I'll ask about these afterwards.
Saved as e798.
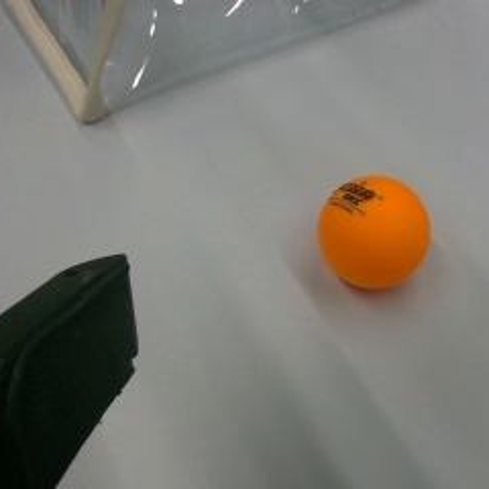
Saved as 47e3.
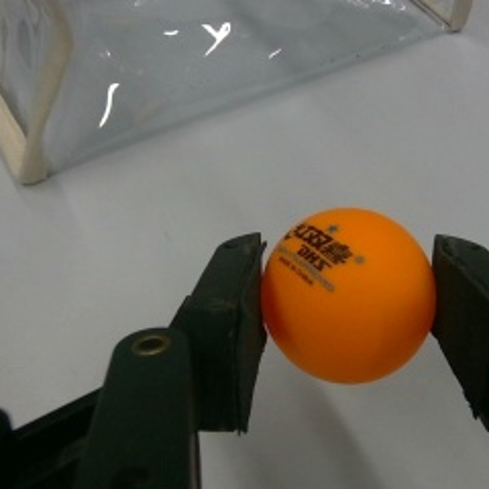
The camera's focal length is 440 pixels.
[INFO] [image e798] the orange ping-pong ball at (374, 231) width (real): 0.04 metres
